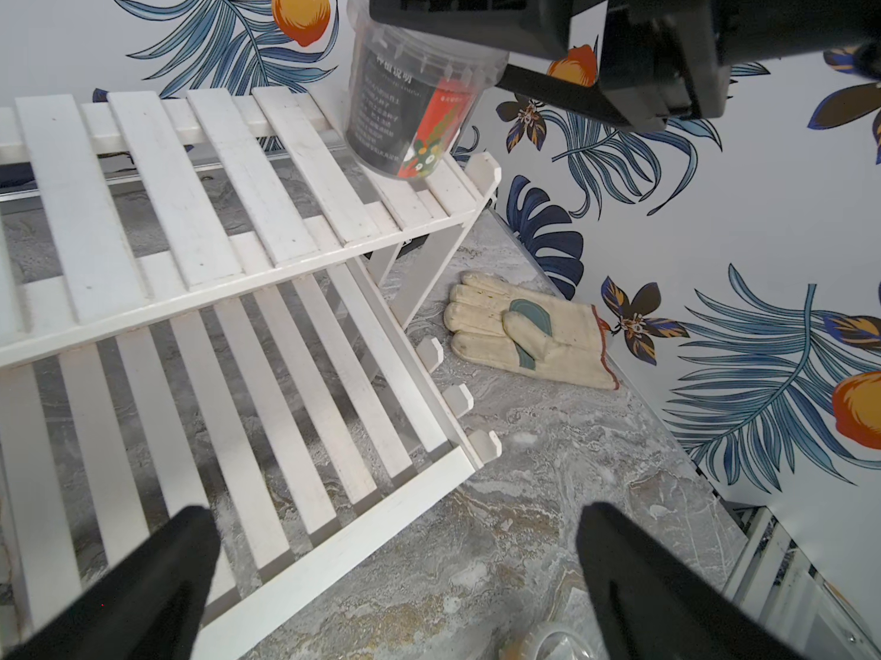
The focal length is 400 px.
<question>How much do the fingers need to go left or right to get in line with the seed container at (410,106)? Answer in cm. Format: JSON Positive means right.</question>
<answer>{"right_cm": 0.5}</answer>
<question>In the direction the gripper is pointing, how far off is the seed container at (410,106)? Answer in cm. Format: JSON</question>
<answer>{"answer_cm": 12.9}</answer>
